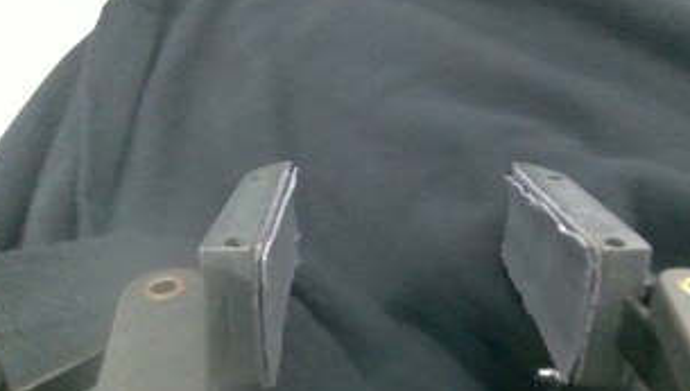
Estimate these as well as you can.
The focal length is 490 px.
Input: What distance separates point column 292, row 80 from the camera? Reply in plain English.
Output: The z-distance from the camera to point column 292, row 80 is 193 millimetres.
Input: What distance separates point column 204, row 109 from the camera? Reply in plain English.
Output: The z-distance from the camera to point column 204, row 109 is 190 millimetres.
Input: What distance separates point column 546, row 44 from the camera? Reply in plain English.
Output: The z-distance from the camera to point column 546, row 44 is 187 millimetres.
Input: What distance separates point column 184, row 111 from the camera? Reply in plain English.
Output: The z-distance from the camera to point column 184, row 111 is 190 millimetres.
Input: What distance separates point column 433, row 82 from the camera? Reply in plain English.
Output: The z-distance from the camera to point column 433, row 82 is 185 millimetres.
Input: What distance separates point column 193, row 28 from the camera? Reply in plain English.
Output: The z-distance from the camera to point column 193, row 28 is 211 millimetres.
